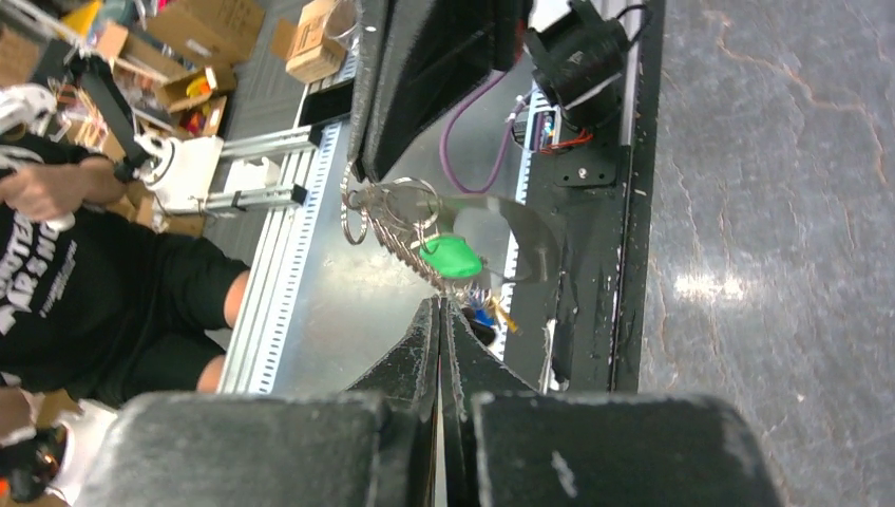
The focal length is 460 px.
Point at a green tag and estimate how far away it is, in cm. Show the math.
Pixel: (452, 258)
Opposite edges: (440, 272), (464, 243)
Size in the image = √((464 - 440)² + (272 - 243)²) = 38 px
Actual size ≈ 1.8 cm
Depth = focal length × actual size / size in the image = 460 × 1.8 / 38 = 21.8 cm
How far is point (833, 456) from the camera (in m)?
0.350
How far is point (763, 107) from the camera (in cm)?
45.2
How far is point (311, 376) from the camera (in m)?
0.632
